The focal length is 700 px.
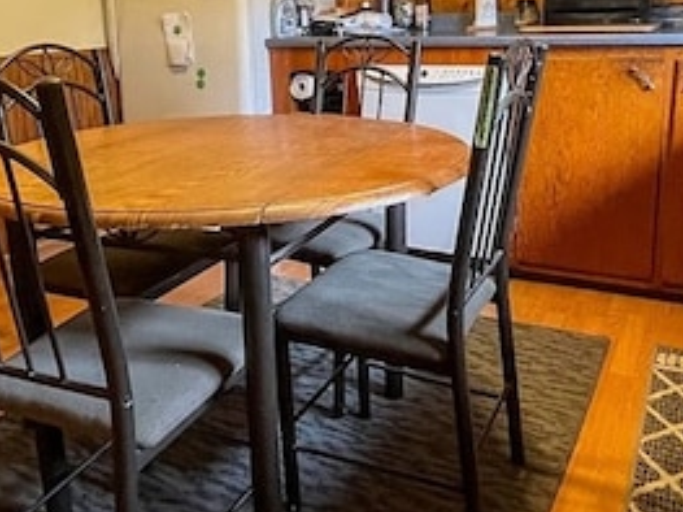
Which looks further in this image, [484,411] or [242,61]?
[242,61]

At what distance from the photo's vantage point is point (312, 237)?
5.55 ft

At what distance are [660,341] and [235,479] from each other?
4.46 feet

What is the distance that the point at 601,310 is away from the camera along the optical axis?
2445 mm

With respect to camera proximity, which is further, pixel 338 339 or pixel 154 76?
pixel 154 76

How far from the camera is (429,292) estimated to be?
144 cm

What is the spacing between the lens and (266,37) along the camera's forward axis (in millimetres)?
2853

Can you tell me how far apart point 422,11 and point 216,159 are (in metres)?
1.95

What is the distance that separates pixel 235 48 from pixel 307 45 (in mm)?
296

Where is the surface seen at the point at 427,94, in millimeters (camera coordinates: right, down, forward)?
(322, -615, 2560)

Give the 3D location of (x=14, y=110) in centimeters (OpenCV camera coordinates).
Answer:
(-119, -54, 251)

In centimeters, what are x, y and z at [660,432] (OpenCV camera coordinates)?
(78, 41, 178)

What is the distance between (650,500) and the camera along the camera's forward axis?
1.56 metres

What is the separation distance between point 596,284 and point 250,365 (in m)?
1.77

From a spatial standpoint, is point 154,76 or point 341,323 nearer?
point 341,323

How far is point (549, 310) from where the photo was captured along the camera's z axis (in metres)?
2.46

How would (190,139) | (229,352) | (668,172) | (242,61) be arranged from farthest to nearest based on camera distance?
(242,61) > (668,172) > (190,139) > (229,352)

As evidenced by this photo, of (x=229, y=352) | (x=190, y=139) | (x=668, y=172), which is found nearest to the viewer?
(x=229, y=352)

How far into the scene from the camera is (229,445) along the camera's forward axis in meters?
1.80

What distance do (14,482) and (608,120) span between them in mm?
2015

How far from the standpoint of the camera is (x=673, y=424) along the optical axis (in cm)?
180

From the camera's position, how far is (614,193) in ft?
7.89

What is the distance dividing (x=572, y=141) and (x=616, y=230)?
345 mm
